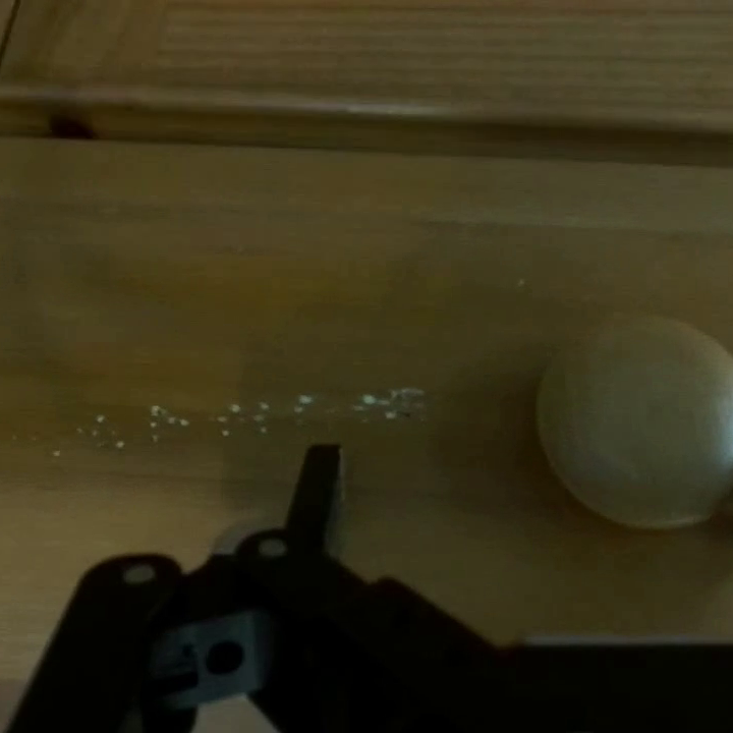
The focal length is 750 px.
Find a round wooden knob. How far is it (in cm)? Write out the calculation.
Location: (645, 421)
Edges: (649, 319), (649, 529)
Span in the image = 529 - 319 = 210 px
Actual span: about 4.4 cm
Depth = focal length * actual span / span in the image = 750 * 4.4 / 210 = 15.7 cm
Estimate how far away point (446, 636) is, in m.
0.088
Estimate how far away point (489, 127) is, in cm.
22.0
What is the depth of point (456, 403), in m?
0.180
